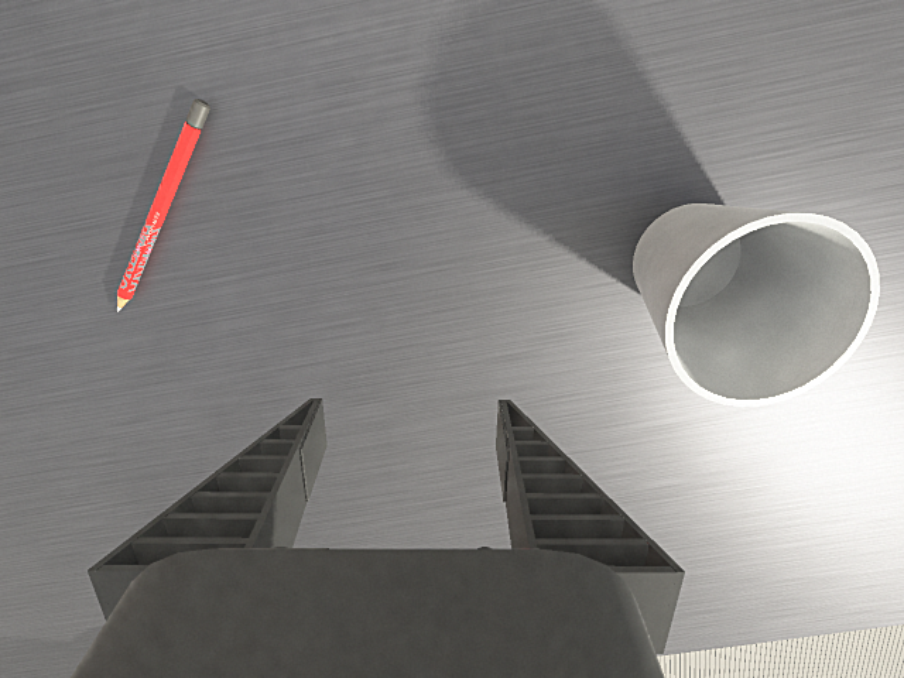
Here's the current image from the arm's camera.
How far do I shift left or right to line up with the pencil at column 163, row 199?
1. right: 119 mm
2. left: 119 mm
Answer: 2
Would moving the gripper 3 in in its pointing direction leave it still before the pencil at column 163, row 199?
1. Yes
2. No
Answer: 1
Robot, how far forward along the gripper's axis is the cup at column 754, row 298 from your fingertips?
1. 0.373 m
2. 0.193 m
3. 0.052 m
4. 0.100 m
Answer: 4
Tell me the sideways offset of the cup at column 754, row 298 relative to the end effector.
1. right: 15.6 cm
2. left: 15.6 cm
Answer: 1
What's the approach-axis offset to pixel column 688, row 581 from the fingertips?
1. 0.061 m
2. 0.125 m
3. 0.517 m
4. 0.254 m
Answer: 2
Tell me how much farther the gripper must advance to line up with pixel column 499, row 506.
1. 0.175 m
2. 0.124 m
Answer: 2
